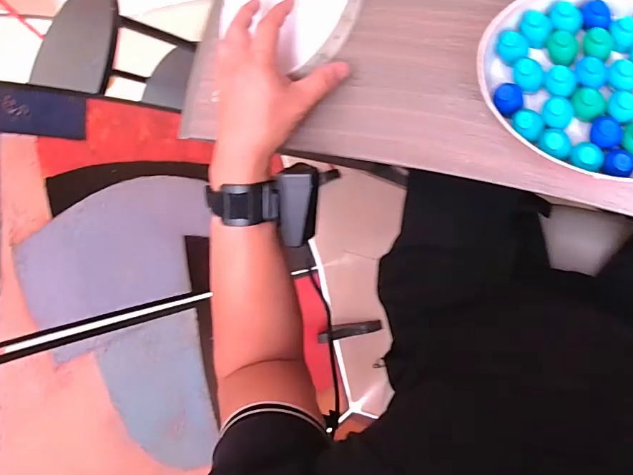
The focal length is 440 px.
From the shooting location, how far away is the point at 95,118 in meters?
0.702

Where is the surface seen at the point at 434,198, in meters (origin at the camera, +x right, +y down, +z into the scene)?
(0.148, -0.050, 0.541)

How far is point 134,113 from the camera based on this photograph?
78.2 centimetres

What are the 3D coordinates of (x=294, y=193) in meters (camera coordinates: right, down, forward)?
(-0.019, -0.037, 0.368)

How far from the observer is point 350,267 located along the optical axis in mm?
1142

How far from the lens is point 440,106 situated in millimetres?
356

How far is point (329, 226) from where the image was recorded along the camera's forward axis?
3.837 feet

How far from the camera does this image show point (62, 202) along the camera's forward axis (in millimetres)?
592

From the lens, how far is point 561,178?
313 mm

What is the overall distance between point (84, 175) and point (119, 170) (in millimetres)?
69

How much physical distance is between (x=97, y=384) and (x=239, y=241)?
36.6 cm

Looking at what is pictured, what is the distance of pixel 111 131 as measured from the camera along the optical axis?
0.721 meters

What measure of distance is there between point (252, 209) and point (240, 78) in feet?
0.372

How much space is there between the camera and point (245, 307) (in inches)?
15.24

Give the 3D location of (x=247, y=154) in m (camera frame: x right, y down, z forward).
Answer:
(-0.060, -0.070, 0.367)
